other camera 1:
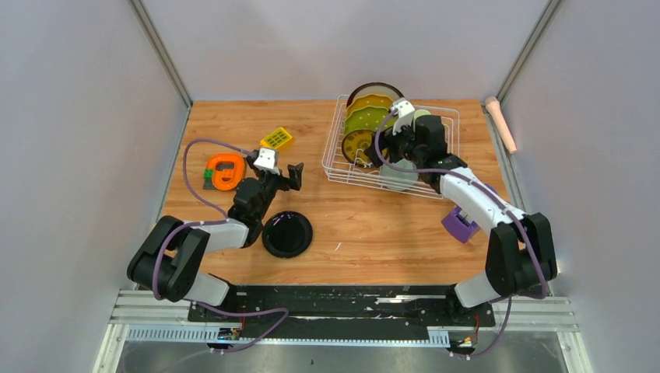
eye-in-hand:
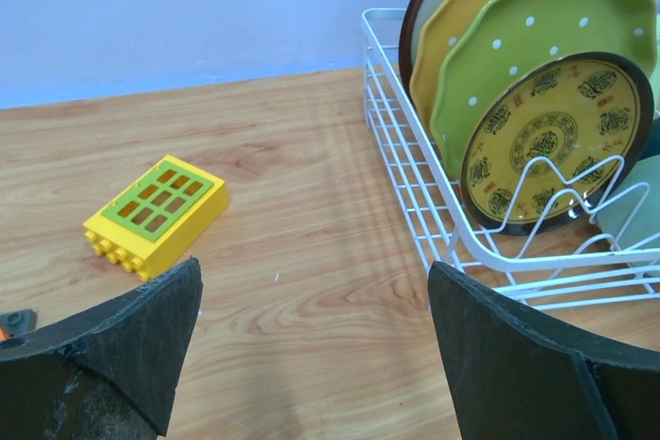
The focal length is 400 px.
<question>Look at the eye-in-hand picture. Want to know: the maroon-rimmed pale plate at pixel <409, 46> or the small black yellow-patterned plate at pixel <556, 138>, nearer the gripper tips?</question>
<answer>small black yellow-patterned plate</answer>
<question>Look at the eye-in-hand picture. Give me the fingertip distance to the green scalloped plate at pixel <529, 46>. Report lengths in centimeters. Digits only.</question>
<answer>29.2</answer>
